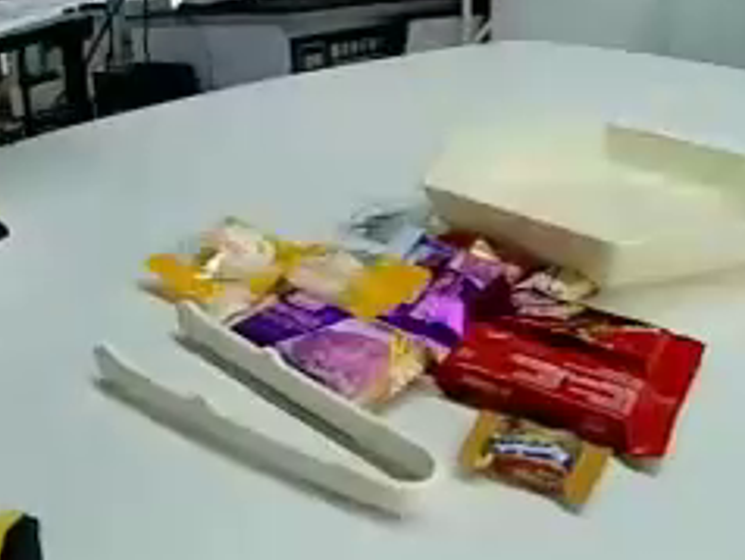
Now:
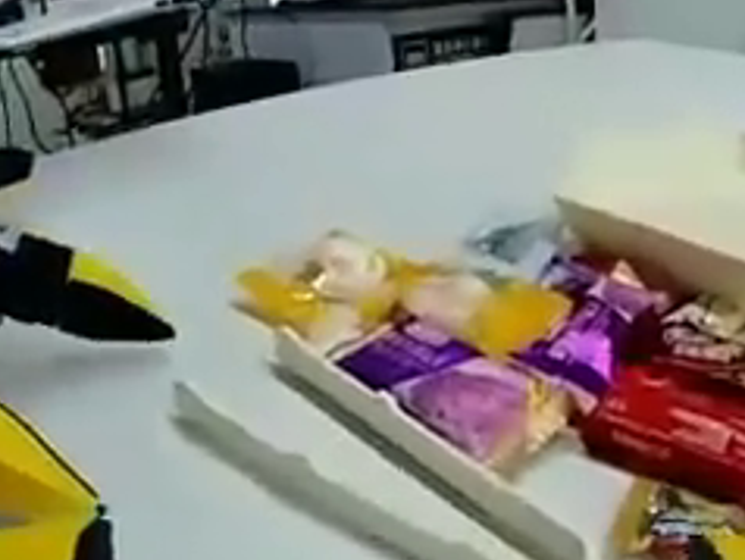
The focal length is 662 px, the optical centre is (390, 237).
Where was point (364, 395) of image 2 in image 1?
[252, 352]
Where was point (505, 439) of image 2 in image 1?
[371, 382]
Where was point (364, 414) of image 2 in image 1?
[253, 369]
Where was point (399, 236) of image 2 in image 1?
[284, 223]
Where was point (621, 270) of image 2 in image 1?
[479, 247]
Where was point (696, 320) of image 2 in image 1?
[543, 287]
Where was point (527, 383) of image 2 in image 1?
[389, 337]
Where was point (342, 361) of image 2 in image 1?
[235, 326]
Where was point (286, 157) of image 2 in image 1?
[185, 157]
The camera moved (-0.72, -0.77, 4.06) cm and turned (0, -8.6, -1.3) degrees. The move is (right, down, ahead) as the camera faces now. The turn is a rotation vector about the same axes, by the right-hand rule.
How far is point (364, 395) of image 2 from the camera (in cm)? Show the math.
In image 1: (252, 352)
Lens distortion: small
Without the rotation = (252, 352) rotated by (0, 8.6, 1.3) degrees = (351, 348)
Disparity in y = 348 - 395 = -47 px
Pixels from centre = 348 - 237 = 111 px
Depth = (focal length * move down - pixels from centre * move ahead) / disparity = (662 * (-0.77) - 111 * 4.06) / (-47) = (-509.74 - 450.66) / (-47) = -960.4 / (-47) = 20.4 cm
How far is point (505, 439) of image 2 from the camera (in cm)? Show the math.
In image 1: (371, 382)
Lens distortion: too large to triangulate
Depth ~ 18.2 cm
